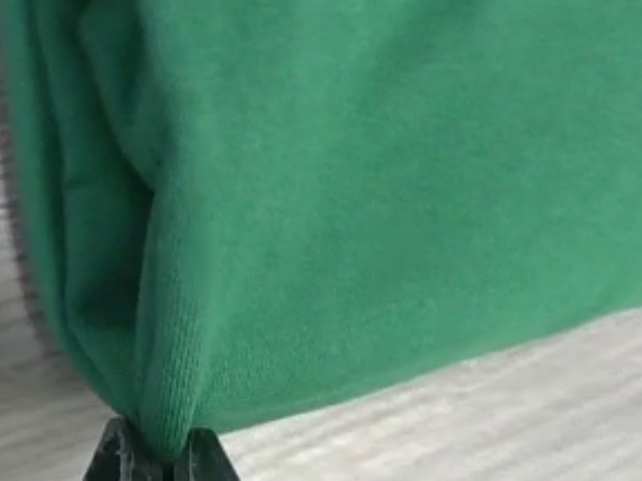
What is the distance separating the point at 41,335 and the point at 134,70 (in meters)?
0.05

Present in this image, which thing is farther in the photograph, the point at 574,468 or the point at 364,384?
the point at 574,468

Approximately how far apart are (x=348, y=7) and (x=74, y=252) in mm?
60

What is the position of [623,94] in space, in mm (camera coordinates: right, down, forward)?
(56, -27, 179)

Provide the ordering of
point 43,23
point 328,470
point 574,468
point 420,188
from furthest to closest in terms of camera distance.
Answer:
1. point 574,468
2. point 328,470
3. point 420,188
4. point 43,23

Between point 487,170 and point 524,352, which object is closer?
point 487,170

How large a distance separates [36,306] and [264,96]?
5.1 centimetres

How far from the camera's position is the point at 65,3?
0.460 ft

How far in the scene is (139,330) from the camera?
0.457 ft

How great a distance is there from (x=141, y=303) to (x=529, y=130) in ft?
0.26

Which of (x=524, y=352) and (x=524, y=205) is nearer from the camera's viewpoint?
(x=524, y=205)

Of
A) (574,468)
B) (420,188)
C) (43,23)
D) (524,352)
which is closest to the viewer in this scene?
(43,23)

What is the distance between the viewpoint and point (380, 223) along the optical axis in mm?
158

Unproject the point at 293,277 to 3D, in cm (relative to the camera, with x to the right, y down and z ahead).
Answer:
(-0.5, 0.6, 14.8)

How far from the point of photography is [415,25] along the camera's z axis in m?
0.16

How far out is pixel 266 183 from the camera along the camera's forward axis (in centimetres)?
14.4

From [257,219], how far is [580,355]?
12.4 centimetres

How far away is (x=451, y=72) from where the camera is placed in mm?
161

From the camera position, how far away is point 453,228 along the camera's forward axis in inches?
6.50

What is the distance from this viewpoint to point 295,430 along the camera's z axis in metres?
0.18

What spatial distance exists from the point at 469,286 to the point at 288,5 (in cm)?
6.2

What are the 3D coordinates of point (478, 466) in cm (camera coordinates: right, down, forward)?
(3.8, 5.6, 21.8)

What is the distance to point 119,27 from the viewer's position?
0.462ft
